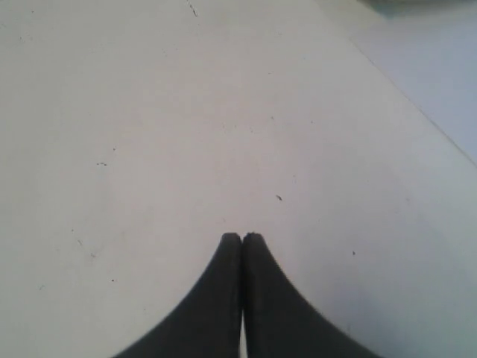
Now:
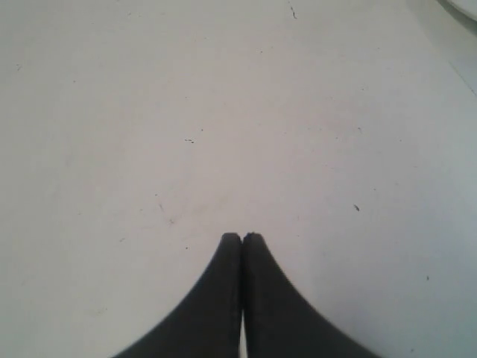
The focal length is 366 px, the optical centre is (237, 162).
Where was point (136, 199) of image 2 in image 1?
[50, 240]
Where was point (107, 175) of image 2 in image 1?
[15, 220]
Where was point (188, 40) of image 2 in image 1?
[87, 55]
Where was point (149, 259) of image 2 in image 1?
[73, 302]
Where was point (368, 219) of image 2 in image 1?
[292, 207]
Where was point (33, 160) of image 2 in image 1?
out of view
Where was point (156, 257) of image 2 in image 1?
[81, 299]
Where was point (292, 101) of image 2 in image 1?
[204, 101]
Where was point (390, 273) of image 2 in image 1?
[319, 257]
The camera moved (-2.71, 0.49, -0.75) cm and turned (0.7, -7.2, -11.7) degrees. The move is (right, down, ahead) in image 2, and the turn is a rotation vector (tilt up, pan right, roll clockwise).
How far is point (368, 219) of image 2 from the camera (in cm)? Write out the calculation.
Same point in image 1: (292, 207)
Lens distortion: small
With the camera's turn undone = (292, 207) rotated by (-0.7, 7.2, 11.7) degrees = (329, 228)
Disparity in x = 329 - 368 = -39 px
Pixels from centre = 329 - 237 = 92 px
Depth = (focal length * move right - pixels from centre * move ahead) / disparity = (366 * (-2.71) - 92 * (-0.75)) / (-39) = (-991.86 - (-69)) / (-39) = -922.86 / (-39) = 23.7 cm
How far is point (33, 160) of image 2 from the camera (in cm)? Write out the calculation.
Same point in image 1: out of view, so can't triangulate
Depth by eye ≈ 31.0 cm
